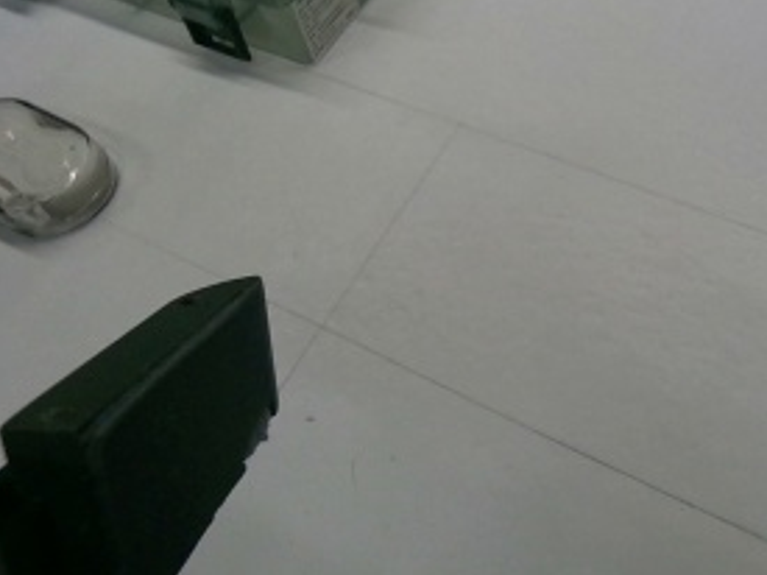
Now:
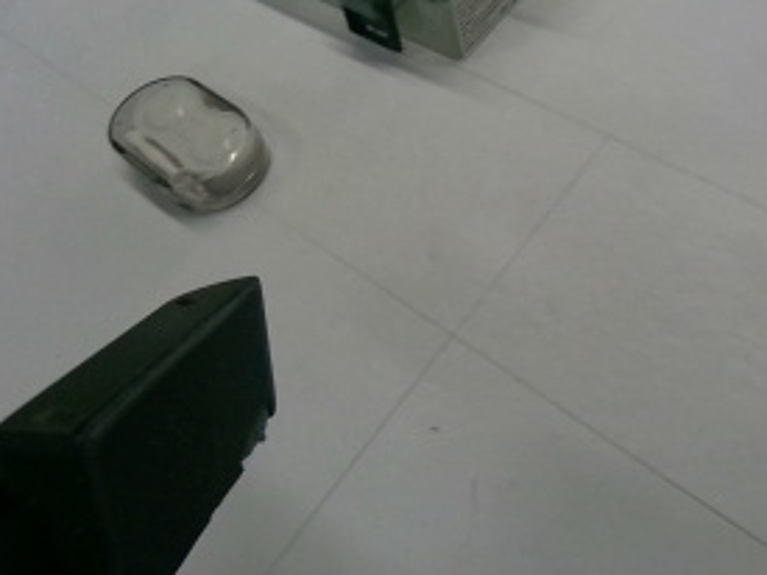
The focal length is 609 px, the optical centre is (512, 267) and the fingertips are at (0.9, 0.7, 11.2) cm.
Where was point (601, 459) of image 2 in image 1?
[479, 424]
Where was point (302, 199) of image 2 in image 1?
[157, 213]
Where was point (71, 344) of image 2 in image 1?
out of view
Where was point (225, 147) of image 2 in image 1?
[64, 167]
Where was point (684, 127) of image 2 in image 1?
[535, 112]
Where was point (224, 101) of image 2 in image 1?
[60, 121]
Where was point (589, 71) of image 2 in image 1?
[439, 67]
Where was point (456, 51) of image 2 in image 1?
[305, 57]
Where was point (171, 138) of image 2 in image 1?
[1, 162]
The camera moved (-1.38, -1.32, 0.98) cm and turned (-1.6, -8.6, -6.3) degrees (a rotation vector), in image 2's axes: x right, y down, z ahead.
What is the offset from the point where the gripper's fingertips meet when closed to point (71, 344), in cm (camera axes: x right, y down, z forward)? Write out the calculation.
Match in image 1: out of view, so can't triangulate
Depth: about 20.7 cm
Right of the camera: about -15.2 cm
Down from the camera: about 2.7 cm
Offset = (right, down, depth) - fingertips = (-15.2, 2.7, 20.7) - (0.9, 0.7, 11.2) = (-16.1, 2.0, 9.5) cm
Between the fingers? no
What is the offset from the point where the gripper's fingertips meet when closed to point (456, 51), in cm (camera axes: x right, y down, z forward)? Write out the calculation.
Match in image 1: (305, 57)
Lens distortion: small
With the camera's turn undone = (305, 57) rotated by (1.6, 8.6, 6.3) degrees = (425, 30)
Disparity in x = 425 - 456 = -31 px
Pixels from centre = 425 - 512 = -87 px
Depth = (focal length * move right - pixels from centre * move ahead) / disparity = (609 * (-1.38) - (-87) * 0.98) / (-31) = (-840.42 - (-85.26)) / (-31) = -755.16 / (-31) = 24.4 cm
Right of the camera = (x - centre x) * depth / focal length = (456 - 512) * 24.4 / 609 = -2.2 cm
Down from the camera = (y - centre y) * depth / focal length = (51 - 267) * 24.4 / 609 = -8.7 cm
Offset = (right, down, depth) - fingertips = (-2.2, -8.7, 24.4) - (0.9, 0.7, 11.2) = (-3.1, -9.4, 13.2) cm
Between the fingers? no
